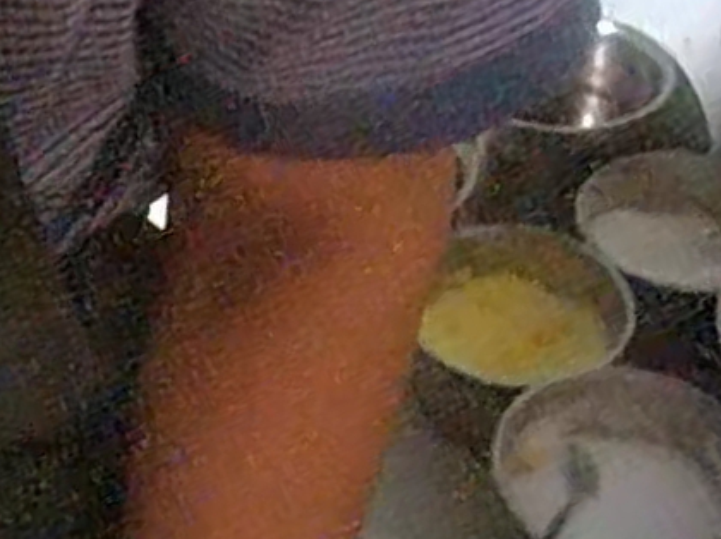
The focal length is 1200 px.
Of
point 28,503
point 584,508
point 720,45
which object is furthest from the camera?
point 720,45

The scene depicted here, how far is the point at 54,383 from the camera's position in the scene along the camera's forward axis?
1.110ft

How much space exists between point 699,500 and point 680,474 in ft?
0.05

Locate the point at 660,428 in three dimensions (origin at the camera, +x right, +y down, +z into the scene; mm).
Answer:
(142, 76, 593)

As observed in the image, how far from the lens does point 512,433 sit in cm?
60.4

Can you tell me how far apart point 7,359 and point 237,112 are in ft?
0.31

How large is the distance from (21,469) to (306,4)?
159mm

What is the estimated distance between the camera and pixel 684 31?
2.454 feet

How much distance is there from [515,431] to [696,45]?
0.28 meters

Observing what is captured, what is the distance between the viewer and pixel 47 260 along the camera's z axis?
31.6 cm

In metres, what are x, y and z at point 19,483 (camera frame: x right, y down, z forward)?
(-0.099, 0.062, 0.342)

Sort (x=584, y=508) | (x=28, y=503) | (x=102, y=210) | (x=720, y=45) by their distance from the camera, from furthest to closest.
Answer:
(x=720, y=45), (x=584, y=508), (x=28, y=503), (x=102, y=210)

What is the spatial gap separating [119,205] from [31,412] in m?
0.07

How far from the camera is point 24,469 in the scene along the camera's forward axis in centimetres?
34.2

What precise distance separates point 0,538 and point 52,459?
2.7cm

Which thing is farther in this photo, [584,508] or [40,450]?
[584,508]

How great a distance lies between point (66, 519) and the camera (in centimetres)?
34.9

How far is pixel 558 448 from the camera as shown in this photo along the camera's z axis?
599 mm

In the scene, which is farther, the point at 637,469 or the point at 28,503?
the point at 637,469

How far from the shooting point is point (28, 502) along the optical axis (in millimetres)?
344

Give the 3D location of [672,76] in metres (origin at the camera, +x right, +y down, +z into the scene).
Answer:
(0.191, -0.119, 0.761)

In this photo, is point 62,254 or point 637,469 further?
point 637,469

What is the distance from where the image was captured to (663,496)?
575 millimetres
